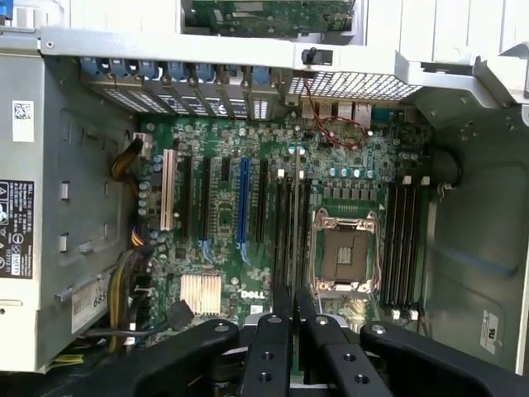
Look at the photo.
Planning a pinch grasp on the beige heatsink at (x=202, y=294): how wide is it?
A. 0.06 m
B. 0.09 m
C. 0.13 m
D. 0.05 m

D

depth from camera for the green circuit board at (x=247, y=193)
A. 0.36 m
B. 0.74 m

A

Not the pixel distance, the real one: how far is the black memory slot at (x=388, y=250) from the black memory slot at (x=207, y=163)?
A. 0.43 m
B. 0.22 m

B

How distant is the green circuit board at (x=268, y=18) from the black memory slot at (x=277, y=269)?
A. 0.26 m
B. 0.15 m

A

